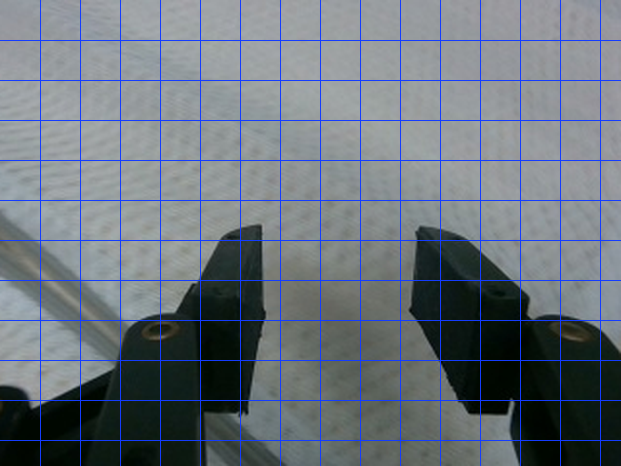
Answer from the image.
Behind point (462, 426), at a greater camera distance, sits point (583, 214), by 1.1 in.
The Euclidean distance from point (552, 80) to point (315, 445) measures 6.4 in.
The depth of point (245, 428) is 4.6 in.
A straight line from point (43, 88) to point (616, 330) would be 8.6 in long.
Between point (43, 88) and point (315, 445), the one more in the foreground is point (315, 445).
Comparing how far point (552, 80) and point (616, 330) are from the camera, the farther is point (552, 80).
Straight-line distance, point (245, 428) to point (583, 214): 5.2 in.
